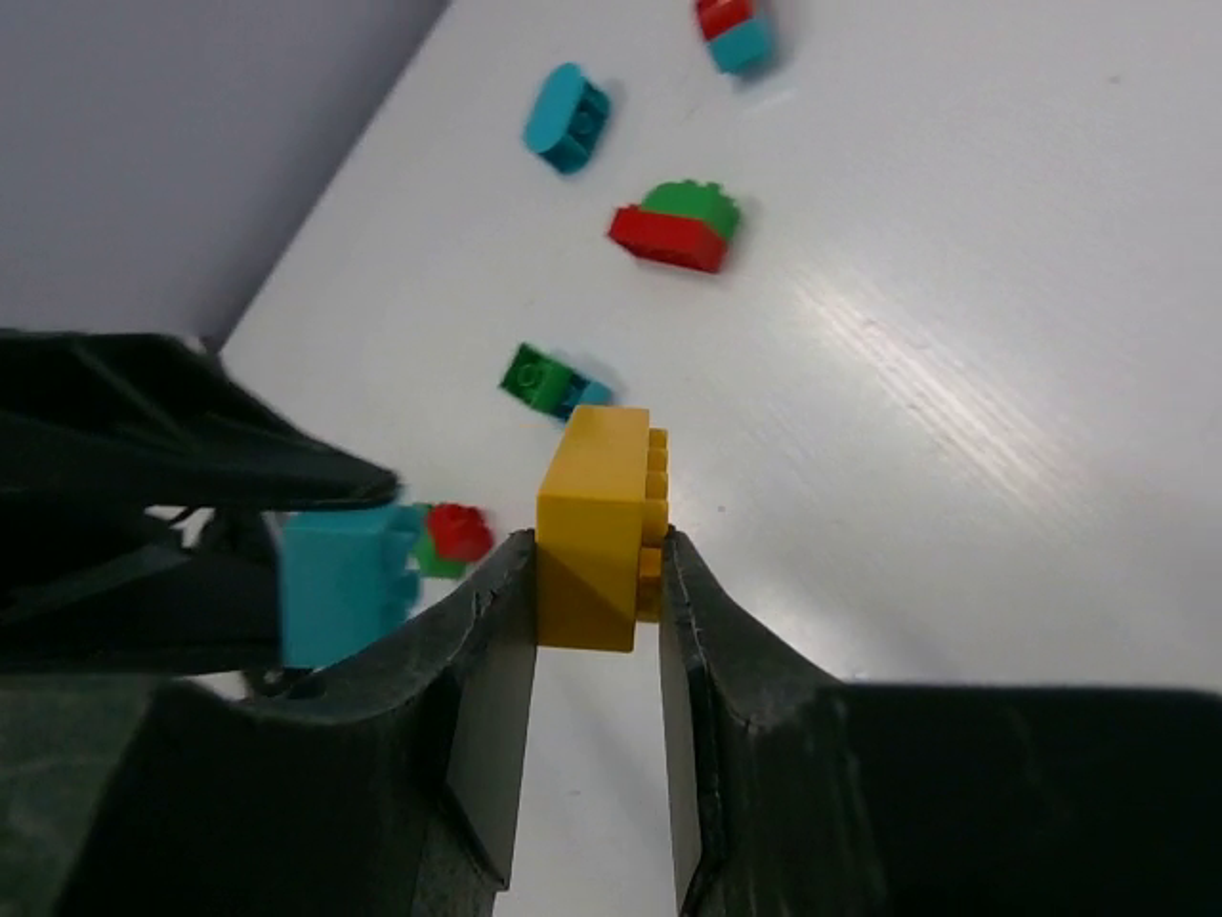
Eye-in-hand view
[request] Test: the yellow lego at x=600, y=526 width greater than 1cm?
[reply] yes
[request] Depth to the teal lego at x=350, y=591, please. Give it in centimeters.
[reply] 15.1cm
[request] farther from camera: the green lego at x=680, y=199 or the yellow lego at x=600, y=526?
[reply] the green lego
